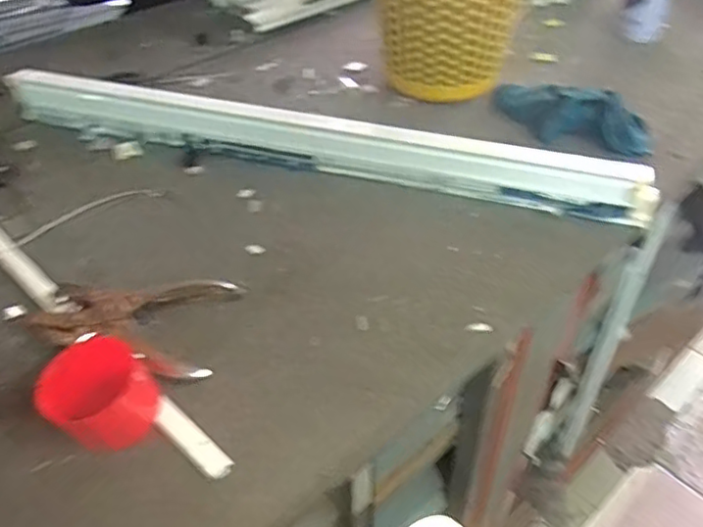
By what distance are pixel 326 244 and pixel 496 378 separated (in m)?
0.23

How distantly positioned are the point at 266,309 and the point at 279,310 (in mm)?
12

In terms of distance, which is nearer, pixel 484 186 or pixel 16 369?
pixel 16 369

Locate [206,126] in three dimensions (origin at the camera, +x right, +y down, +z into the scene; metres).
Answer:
(-0.166, -0.157, 0.724)

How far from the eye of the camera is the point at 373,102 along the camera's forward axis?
0.81m

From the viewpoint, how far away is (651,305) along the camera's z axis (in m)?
1.03

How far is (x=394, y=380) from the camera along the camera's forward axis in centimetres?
48.7

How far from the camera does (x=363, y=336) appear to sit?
0.52 meters

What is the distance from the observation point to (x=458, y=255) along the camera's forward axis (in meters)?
0.58

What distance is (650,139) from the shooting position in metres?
0.70

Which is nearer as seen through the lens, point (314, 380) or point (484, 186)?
point (314, 380)

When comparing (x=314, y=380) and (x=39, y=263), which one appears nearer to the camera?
(x=314, y=380)

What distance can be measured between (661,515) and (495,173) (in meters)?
1.16

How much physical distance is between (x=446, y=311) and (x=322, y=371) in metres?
0.12

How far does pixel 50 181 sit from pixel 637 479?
1403 millimetres

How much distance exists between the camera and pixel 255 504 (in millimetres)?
418

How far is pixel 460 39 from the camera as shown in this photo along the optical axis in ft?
2.32

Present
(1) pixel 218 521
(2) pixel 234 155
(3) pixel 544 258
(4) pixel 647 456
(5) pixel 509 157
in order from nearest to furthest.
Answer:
(1) pixel 218 521, (3) pixel 544 258, (5) pixel 509 157, (2) pixel 234 155, (4) pixel 647 456

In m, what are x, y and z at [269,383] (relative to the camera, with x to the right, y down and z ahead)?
(-0.064, 0.094, 0.490)

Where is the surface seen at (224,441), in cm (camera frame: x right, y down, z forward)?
(-9.2, 12.9, 45.5)

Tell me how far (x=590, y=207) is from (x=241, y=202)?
35.3 cm

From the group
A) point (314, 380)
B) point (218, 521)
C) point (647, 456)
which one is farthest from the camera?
point (647, 456)

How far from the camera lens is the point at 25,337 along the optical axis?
0.52 meters
